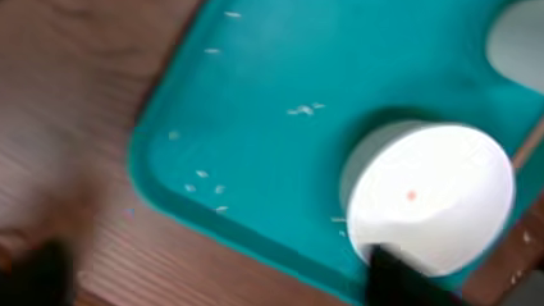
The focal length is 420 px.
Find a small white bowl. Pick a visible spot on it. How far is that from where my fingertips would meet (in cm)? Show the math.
Where the fingertips would meet: at (213, 259), depth ≈ 9.5 cm
Small white bowl: at (428, 176), depth ≈ 32.5 cm
Ahead = object depth - fingertip depth = 32.5 - 9.5 = 23.0 cm
Right of the fingertips ≈ 16.6 cm
Down from the fingertips ≈ 1.6 cm
Straight-line distance = √(ahead² + right² + down²) = √(23.0² + 16.6² + 1.6²) = 28.4 cm
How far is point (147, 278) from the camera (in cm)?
33.4
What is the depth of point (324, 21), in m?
0.283
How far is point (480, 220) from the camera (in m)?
0.300
